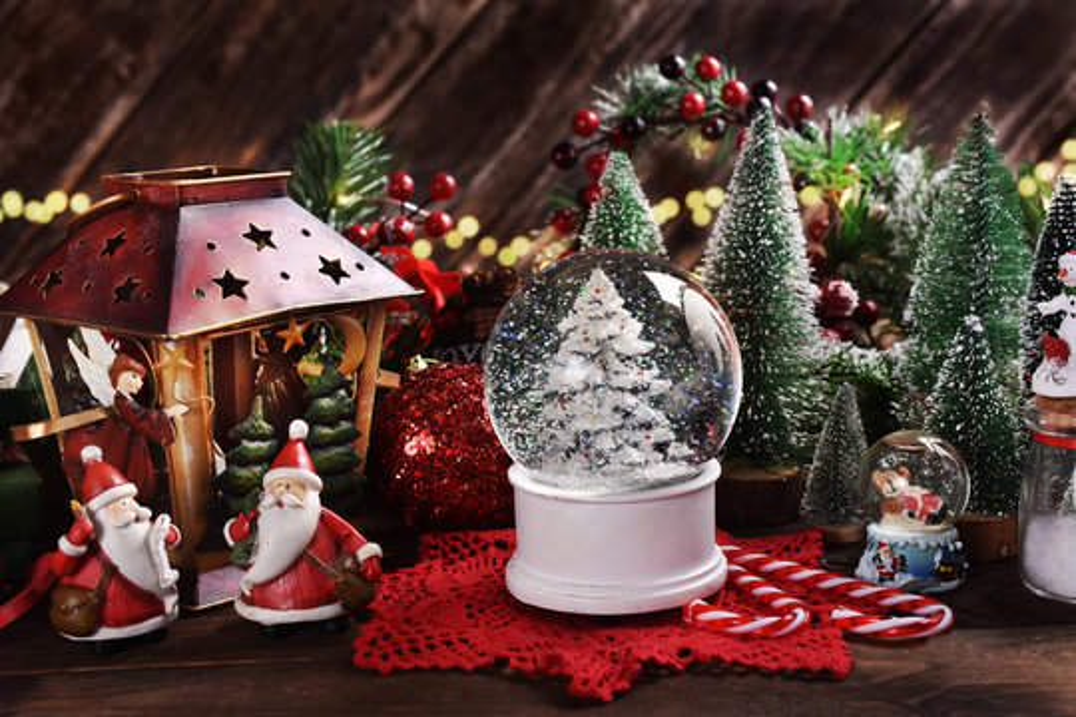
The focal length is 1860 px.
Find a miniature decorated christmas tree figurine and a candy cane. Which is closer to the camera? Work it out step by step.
Miniature decorated christmas tree figurine: pixel (768, 305), depth ≈ 85.4 cm
Candy cane: pixel (800, 612), depth ≈ 72.4 cm
Comparison: 72.4 < 85.4
Closer to the camera: candy cane
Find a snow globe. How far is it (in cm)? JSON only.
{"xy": [614, 433], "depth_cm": 75.1}
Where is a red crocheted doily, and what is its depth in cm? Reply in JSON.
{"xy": [554, 642], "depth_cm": 71.9}
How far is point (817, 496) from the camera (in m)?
0.830
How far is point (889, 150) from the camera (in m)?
1.032
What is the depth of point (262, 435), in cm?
75.8
